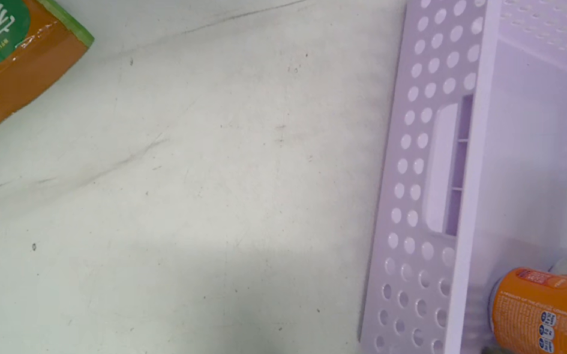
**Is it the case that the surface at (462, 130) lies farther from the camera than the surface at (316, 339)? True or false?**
false

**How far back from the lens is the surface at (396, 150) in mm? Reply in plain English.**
Maybe 270 millimetres.

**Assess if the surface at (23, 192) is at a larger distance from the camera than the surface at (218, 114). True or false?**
false

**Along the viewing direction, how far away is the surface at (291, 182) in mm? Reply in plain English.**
Around 255 millimetres.

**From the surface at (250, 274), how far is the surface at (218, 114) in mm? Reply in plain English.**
91 millimetres

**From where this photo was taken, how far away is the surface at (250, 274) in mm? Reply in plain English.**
About 245 millimetres from the camera.

